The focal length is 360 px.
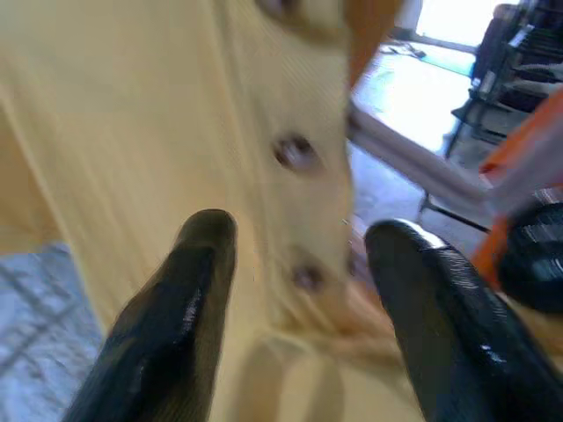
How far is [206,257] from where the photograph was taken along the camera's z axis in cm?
7.3

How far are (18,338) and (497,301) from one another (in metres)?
1.076

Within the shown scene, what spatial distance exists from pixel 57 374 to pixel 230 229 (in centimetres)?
95.5

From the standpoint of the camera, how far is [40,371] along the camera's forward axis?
815mm

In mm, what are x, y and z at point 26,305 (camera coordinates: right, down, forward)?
(-645, 236, 886)

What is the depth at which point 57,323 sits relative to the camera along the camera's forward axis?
871mm

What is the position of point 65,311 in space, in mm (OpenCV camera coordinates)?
(-547, 250, 883)

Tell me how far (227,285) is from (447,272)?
0.157 feet

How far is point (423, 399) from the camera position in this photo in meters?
0.069

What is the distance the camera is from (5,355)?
0.831 m

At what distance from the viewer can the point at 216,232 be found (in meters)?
0.085

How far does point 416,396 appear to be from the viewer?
73 millimetres

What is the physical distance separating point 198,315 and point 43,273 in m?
1.067

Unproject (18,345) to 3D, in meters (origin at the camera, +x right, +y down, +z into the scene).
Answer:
(-0.632, 0.318, 0.843)

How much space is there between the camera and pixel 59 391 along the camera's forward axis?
79.1 centimetres

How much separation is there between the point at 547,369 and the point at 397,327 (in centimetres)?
3.1

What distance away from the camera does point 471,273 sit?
70 millimetres
